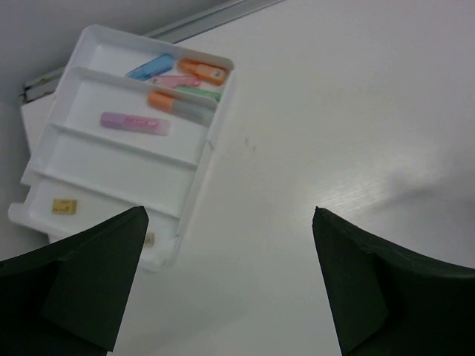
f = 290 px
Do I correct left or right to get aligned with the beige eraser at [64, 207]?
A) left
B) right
A
